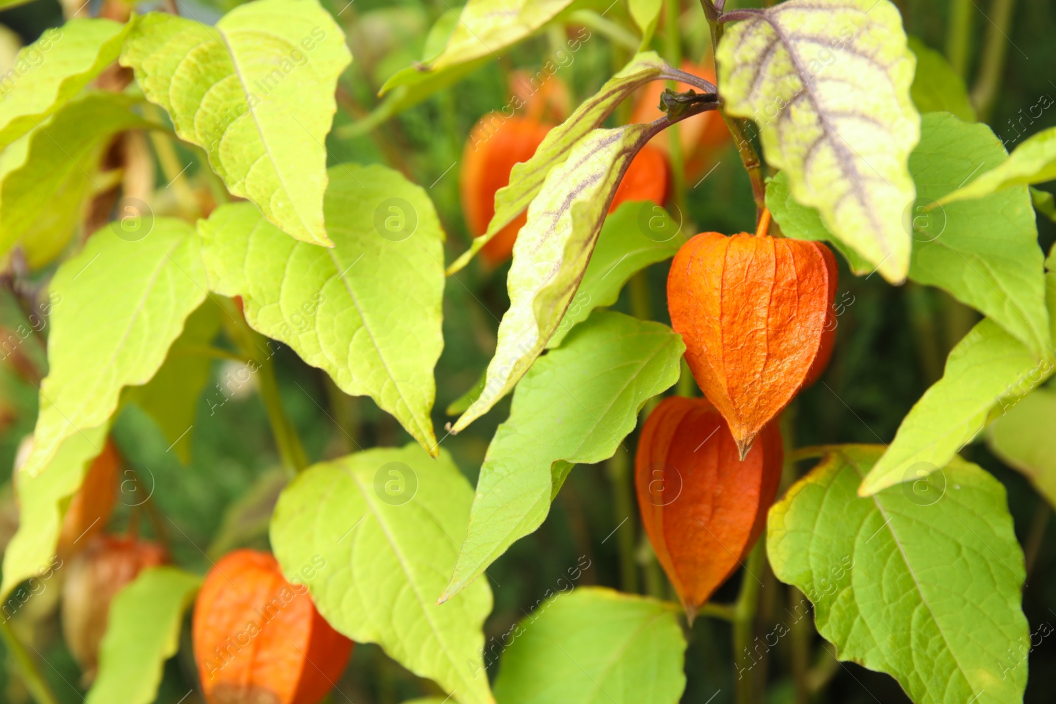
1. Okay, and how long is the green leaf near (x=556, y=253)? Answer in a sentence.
That's around 8.0 cm.
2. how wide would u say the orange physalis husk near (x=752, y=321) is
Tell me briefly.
Maybe 3.9 cm.
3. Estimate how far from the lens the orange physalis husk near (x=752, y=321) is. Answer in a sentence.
The depth is 29.2 cm.
